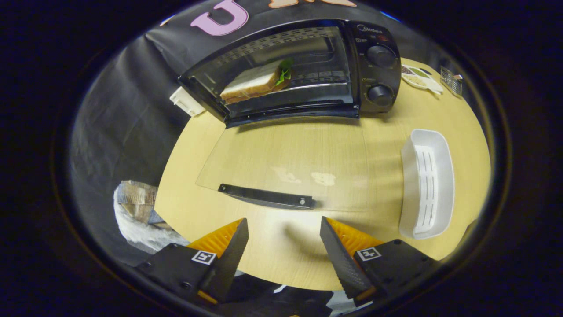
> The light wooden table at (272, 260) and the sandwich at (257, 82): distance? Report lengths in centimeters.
roughly 30.8 cm
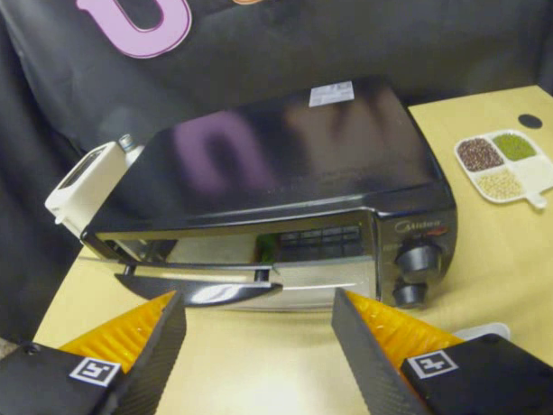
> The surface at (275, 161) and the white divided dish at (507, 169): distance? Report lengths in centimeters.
roughly 37.0 cm
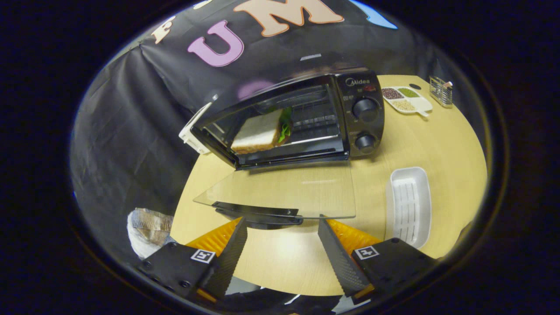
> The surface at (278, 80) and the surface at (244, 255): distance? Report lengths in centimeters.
roughly 38.4 cm
